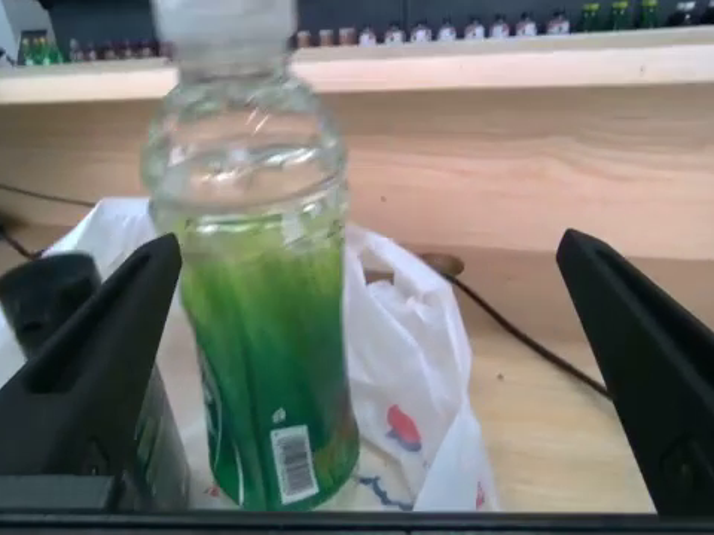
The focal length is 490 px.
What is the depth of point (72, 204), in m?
0.579
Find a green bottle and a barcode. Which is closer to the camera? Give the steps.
Green bottle: at (253, 297), depth ≈ 17.2 cm
Barcode: at (292, 461), depth ≈ 20.6 cm
Compare the depths: 17.2 < 20.6
Answer: green bottle
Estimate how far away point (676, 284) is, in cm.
41.9
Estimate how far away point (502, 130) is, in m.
0.426
